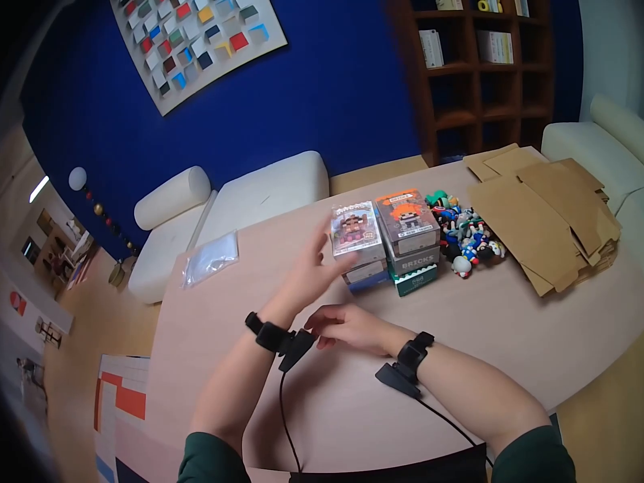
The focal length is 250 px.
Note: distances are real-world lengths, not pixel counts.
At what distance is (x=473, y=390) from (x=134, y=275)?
7.797ft

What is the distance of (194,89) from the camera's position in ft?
4.748

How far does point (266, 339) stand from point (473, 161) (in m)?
0.630

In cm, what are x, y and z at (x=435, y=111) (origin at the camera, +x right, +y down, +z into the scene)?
(72.9, -88.1, 136.0)

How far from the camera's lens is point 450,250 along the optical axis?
0.424 metres

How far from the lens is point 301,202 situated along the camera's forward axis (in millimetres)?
1457

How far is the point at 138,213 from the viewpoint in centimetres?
200.3

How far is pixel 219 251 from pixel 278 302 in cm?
45.4

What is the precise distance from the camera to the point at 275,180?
1.728m

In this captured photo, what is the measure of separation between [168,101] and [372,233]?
2.076 metres

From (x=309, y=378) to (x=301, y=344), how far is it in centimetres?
9.8

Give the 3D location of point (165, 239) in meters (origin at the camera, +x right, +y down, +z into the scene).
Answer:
(-1.327, -0.023, 1.786)

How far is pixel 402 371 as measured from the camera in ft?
1.024

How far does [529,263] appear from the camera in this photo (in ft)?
0.970

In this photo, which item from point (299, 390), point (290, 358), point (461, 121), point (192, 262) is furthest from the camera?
point (461, 121)

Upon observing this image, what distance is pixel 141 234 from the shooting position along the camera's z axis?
2.220 metres

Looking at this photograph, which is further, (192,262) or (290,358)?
(192,262)

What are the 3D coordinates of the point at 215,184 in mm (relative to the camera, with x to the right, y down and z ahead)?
(-990, -518, 2099)

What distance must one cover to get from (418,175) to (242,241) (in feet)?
1.718

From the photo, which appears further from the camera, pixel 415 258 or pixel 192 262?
pixel 192 262

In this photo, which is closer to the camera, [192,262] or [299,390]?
[299,390]

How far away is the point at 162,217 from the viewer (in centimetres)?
206.1

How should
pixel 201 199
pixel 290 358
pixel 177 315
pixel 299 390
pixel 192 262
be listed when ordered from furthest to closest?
pixel 201 199 > pixel 192 262 > pixel 177 315 > pixel 299 390 > pixel 290 358
